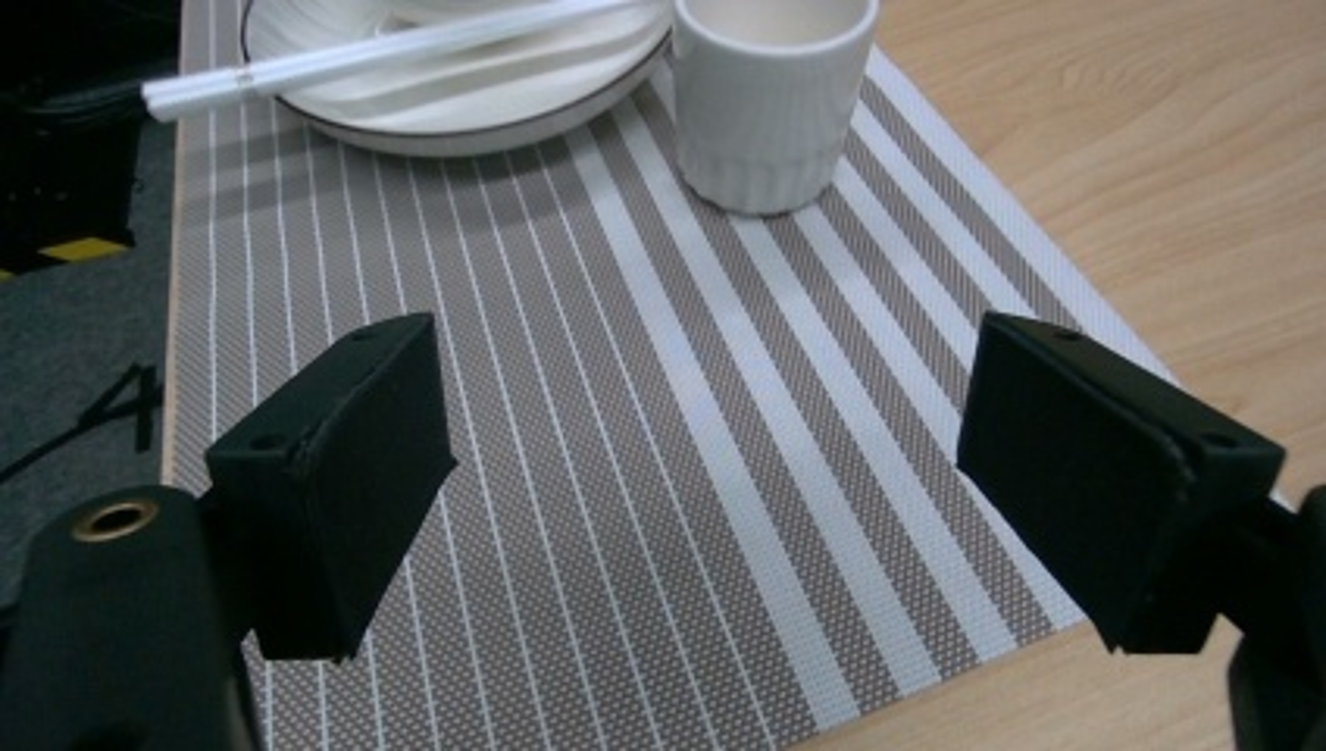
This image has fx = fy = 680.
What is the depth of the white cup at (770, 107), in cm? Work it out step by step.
Real size ≈ 5.8 cm
Edge pixels: (677, 107), (852, 107)
Size in pixels = 852 − 677 = 175 px
Distance = focal length × real size / size in pixels = 680 × 5.8 / 175 = 22.5 cm
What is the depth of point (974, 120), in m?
0.285
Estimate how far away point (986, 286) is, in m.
0.236
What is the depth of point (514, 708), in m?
0.170
